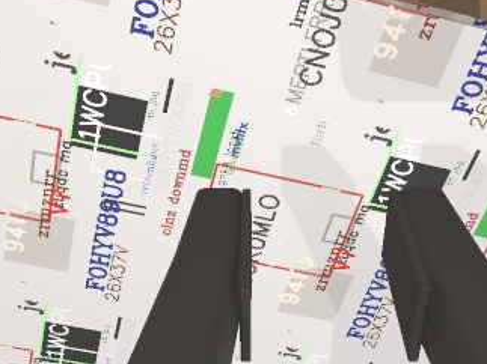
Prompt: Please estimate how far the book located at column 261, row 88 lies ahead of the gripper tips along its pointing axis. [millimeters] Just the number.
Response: 48

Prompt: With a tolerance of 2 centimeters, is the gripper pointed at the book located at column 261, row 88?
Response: Yes

